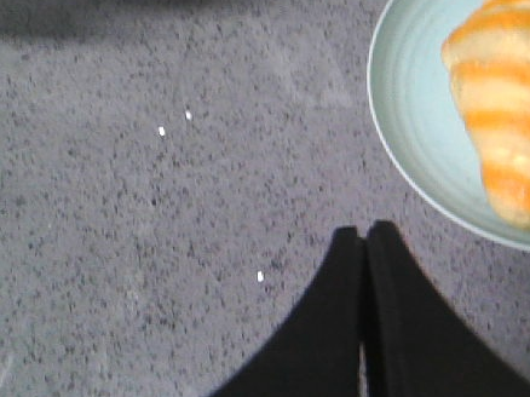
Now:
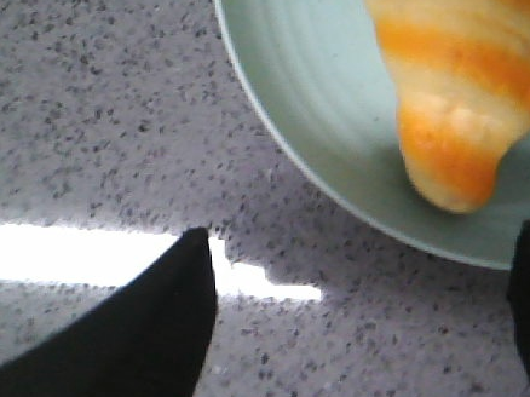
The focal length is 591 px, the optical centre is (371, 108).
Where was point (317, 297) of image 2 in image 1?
hidden
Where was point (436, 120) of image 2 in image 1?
[503, 164]
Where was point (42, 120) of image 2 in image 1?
[263, 186]
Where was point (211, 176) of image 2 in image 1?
[361, 219]
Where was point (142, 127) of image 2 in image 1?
[321, 190]
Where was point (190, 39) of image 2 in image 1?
[351, 138]
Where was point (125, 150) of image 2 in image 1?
[310, 201]
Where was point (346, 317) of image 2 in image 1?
hidden
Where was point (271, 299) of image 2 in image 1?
hidden
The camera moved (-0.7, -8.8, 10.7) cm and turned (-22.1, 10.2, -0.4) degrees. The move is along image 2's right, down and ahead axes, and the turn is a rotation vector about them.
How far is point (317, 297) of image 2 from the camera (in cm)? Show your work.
Same point in image 1: hidden, so can't triangulate
Depth ≈ 20.1 cm
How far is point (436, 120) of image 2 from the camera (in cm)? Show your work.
Same point in image 1: (503, 164)
Lens distortion: small
Without the rotation = (503, 164) rotated by (22.1, -10.2, 0.4) degrees = (398, -68)
Shift in y = -68 - 120 = -188 px
Pixels from centre = -68 - 108 = -176 px
Depth = (focal length · move down - pixels from centre · move ahead) / shift = (591 · (-8.8) - (-176) · 10.7) / (-188) = (-5200.8 - (-1883.2)) / (-188) = -3317.6 / (-188) = 17.6 cm
